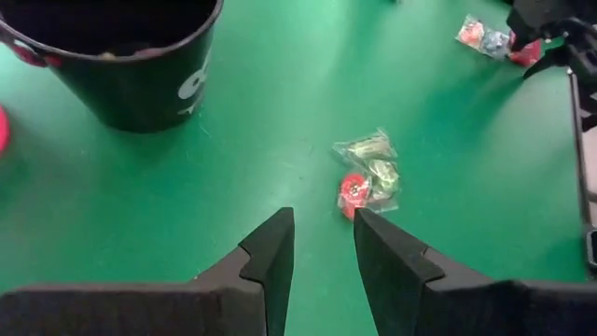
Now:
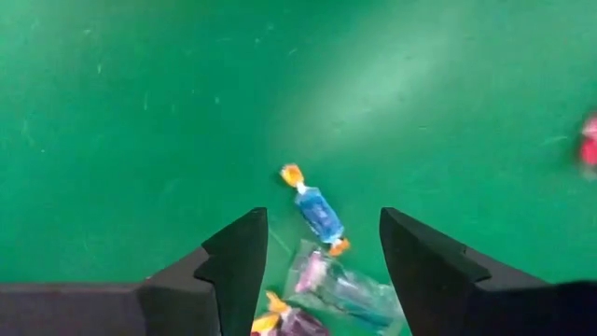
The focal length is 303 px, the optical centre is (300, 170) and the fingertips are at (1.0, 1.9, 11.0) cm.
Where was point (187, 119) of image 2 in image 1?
out of view
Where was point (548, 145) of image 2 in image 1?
[325, 220]
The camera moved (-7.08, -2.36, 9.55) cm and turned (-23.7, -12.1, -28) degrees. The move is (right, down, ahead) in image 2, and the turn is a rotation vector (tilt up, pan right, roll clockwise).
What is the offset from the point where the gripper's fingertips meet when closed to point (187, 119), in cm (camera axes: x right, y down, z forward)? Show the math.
Same point in image 1: out of view, so can't triangulate
Depth ≈ 16.4 cm
Right of the camera = (x - centre x) * depth / focal length = (187 - 300) * 16.4 / 303 = -6.1 cm
Down from the camera = (y - centre y) * depth / focal length = (119 - 170) * 16.4 / 303 = -2.8 cm
Offset = (right, down, depth) - fingertips = (-6.1, -2.8, 16.4) - (1.0, 1.9, 11.0) = (-7.1, -4.7, 5.4) cm
Between the fingers? no
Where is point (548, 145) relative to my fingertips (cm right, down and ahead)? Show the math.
Same point in image 1: (325, 220)
Lens distortion: small
With the camera's turn undone = (325, 220) rotated by (23.7, 12.1, 28) degrees = (394, 119)
Shift in x = 394 - 548 = -154 px
Pixels from centre = 394 - 300 = 94 px
Depth = (focal length * move right - pixels from centre * move ahead) / shift = (303 * (-7.08) - 94 * 9.55) / (-154) = (-2145.24 - 897.7) / (-154) = -3042.94 / (-154) = 19.8 cm
Right of the camera ≈ 16.4 cm
Down from the camera ≈ -1.7 cm
Offset = (right, down, depth) - fingertips = (16.4, -1.7, 19.8) - (1.0, 1.9, 11.0) = (15.4, -3.6, 8.8) cm
Between the fingers? no
